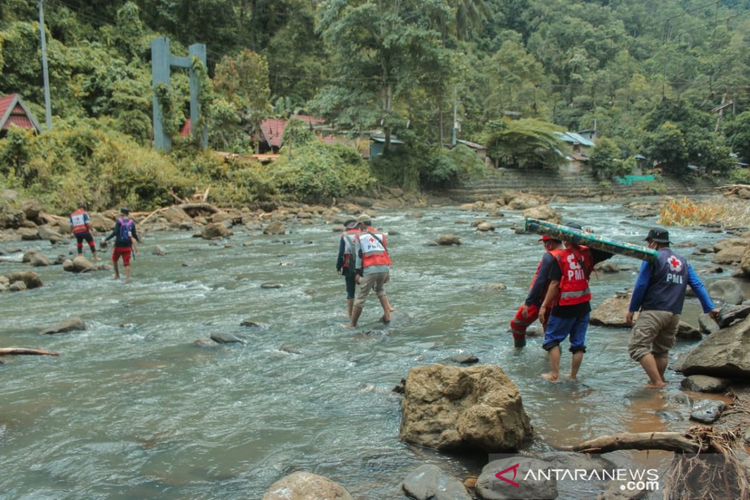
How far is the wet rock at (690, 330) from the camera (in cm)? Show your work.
Endpoints: (675, 334), (702, 334)
True size ≈ 36.4 cm
Size in pixels = 702 − 675 = 27 px
Focal length ≈ 580 px
Distance from the camera = focal length × true size / size in pixels = 580 × 36.4 / 27 = 781.9 cm
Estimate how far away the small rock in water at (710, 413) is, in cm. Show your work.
Endpoints: (691, 410), (723, 410)
True size ≈ 29.6 cm
Size in pixels = 723 − 691 = 32 px
Distance from the camera = focal length × true size / size in pixels = 580 × 29.6 / 32 = 536.5 cm
